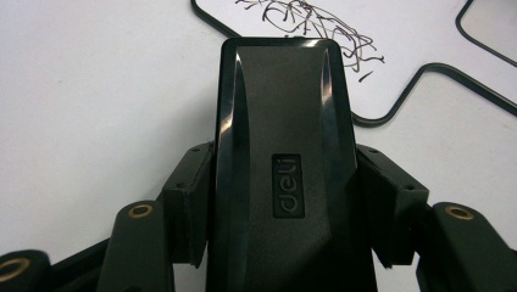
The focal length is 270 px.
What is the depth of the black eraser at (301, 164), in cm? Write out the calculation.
Physical span: about 4.4 cm
Edges: (215, 164), (356, 164)
Span in pixels = 356 - 215 = 141 px
Depth = focal length * physical span / span in pixels = 270 * 4.4 / 141 = 8.4 cm
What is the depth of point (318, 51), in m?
0.094
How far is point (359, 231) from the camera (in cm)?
7.6
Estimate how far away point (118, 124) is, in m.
0.147
